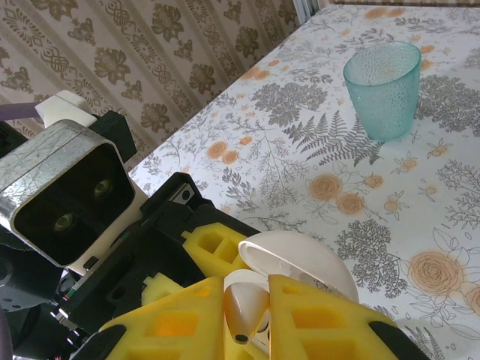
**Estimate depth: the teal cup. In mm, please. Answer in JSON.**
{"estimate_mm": 336}

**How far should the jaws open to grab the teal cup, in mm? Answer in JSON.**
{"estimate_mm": 70}

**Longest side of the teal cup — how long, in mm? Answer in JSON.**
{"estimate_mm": 112}

